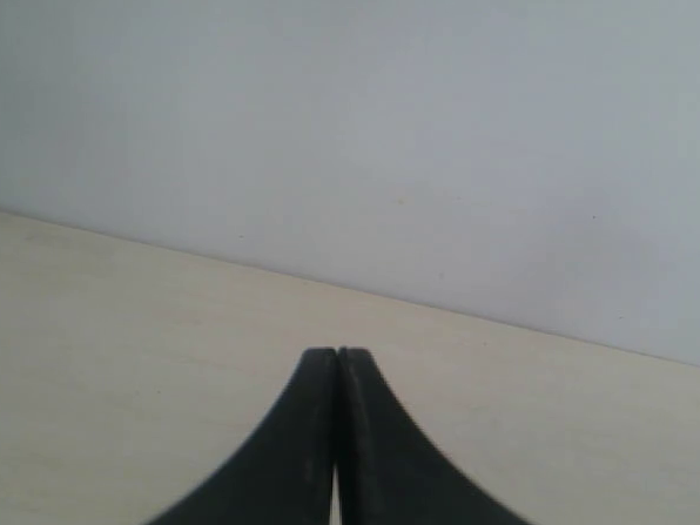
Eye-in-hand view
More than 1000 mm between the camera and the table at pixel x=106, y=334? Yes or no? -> No.
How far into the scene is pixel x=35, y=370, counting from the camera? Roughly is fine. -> Approx. 430 mm.
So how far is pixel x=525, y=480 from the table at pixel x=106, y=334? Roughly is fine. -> Approx. 366 mm.
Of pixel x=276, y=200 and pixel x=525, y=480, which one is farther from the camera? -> Pixel x=276, y=200.
